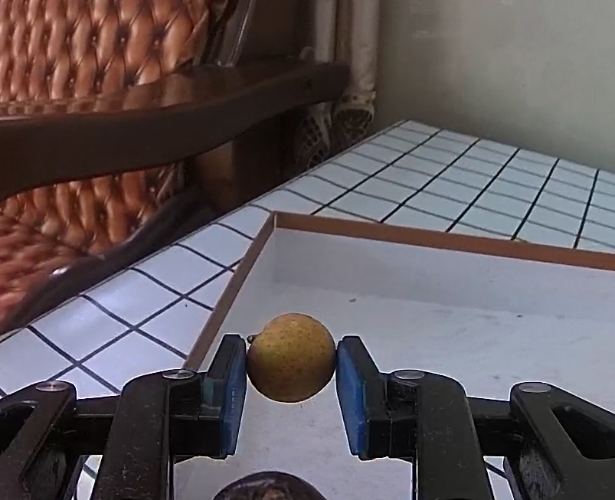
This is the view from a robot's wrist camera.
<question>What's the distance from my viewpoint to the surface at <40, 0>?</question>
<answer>~0.692 m</answer>
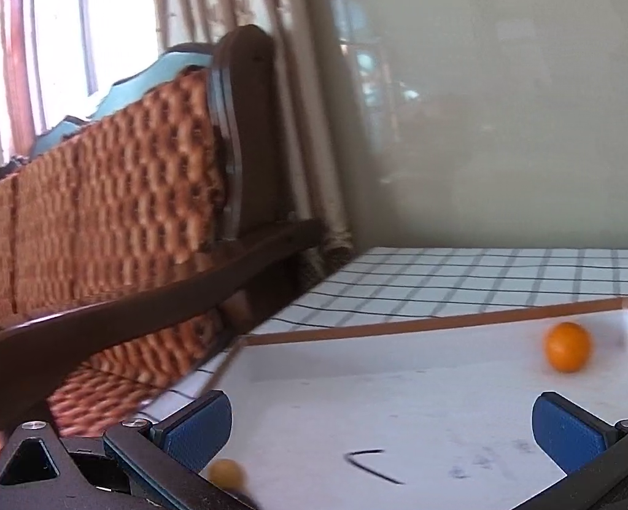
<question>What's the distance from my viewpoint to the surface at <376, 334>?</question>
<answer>~0.367 m</answer>
